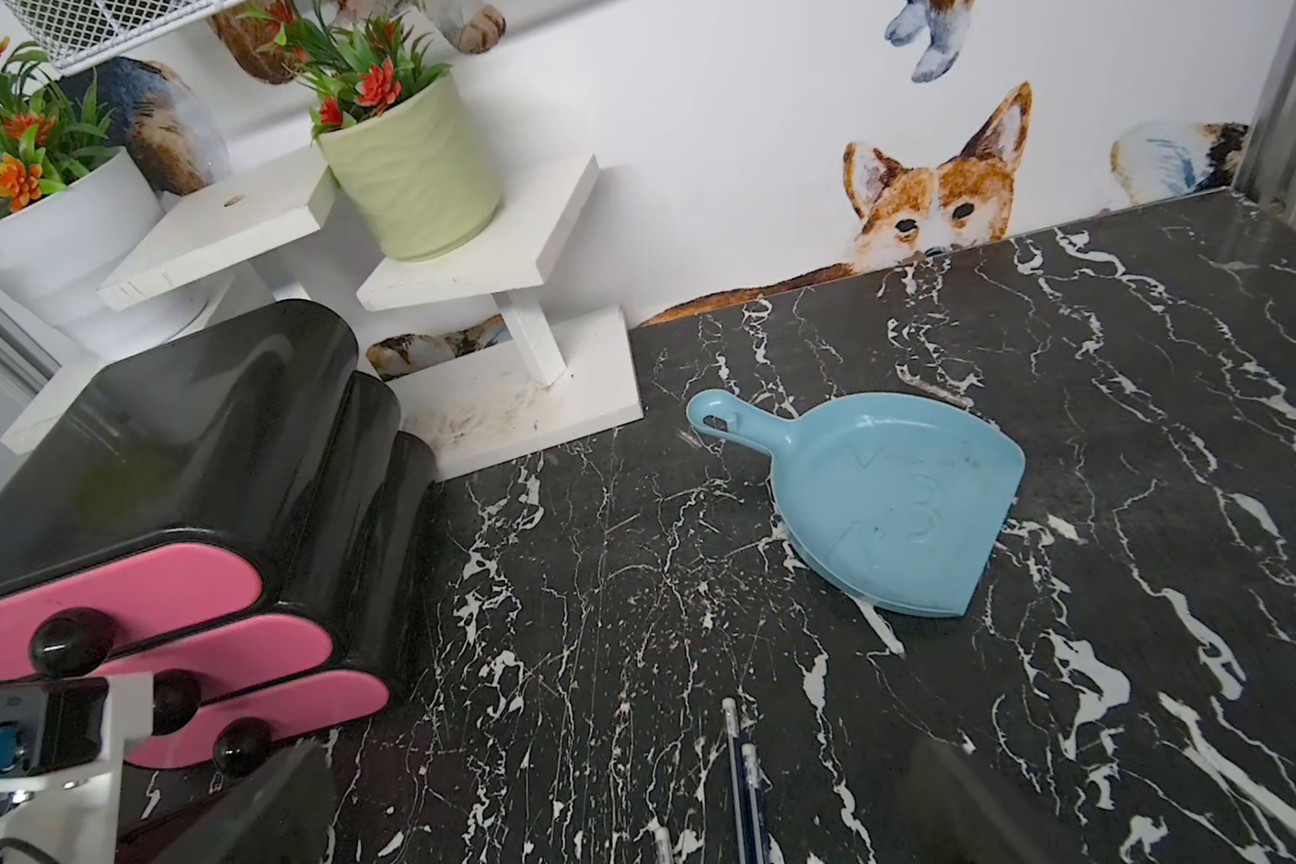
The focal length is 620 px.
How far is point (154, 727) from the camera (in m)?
0.311
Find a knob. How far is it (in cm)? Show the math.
Location: (74, 637)
Opposite edges: (68, 609), (76, 677)
Apparent size = √((76 − 68)² + (677 − 609)²) = 68 px
True size ≈ 2.9 cm
Depth = focal length × true size / apparent size = 620 × 2.9 / 68 = 26.4 cm
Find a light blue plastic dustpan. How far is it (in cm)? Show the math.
Location: (896, 476)
Opposite edges: (688, 409), (994, 541)
Apparent size = √((994 − 688)² + (541 − 409)²) = 333 px
True size ≈ 20.4 cm
Depth = focal length × true size / apparent size = 620 × 20.4 / 333 = 38.0 cm
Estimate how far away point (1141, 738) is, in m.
0.271
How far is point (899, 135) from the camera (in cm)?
51.8
